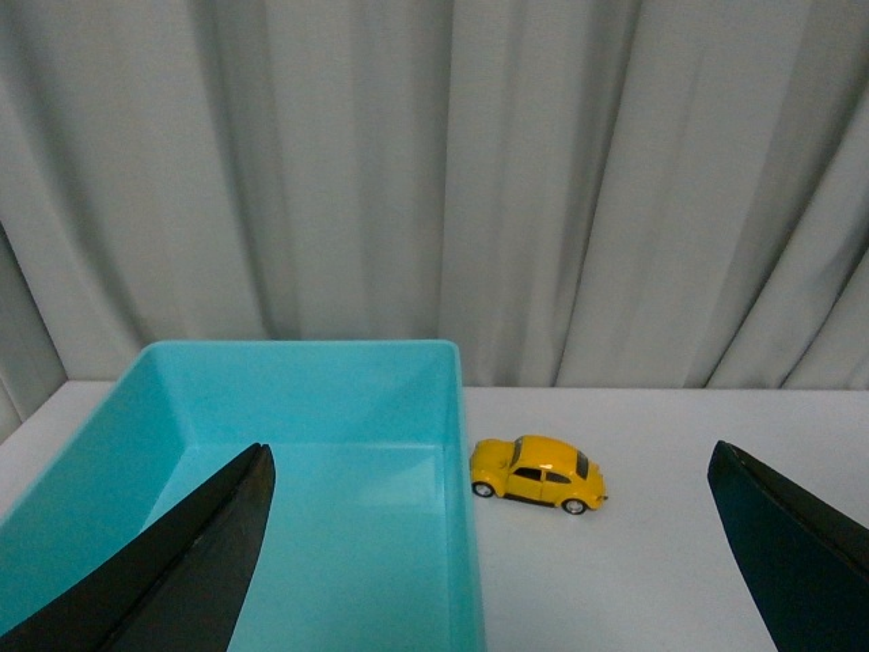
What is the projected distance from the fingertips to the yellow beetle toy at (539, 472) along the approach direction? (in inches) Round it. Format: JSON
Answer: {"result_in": 9}
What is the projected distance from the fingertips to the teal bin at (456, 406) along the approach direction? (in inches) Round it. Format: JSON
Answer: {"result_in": 9}
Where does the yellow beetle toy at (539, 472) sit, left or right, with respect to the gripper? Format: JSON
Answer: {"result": "right"}
